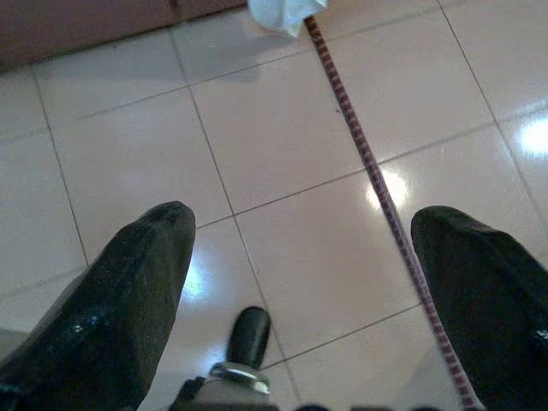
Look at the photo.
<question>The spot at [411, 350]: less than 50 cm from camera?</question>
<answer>no</answer>
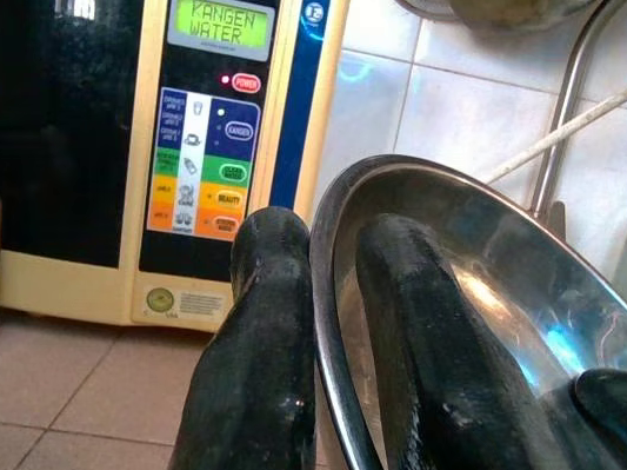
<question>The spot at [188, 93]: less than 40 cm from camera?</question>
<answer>yes</answer>
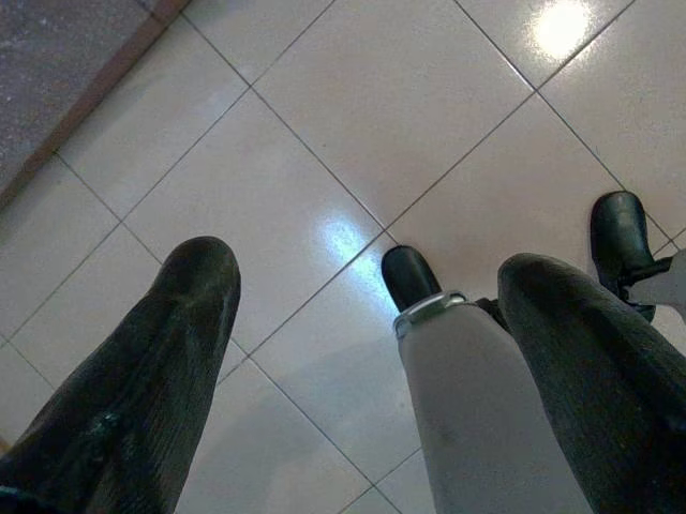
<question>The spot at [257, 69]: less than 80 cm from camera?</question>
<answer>yes</answer>
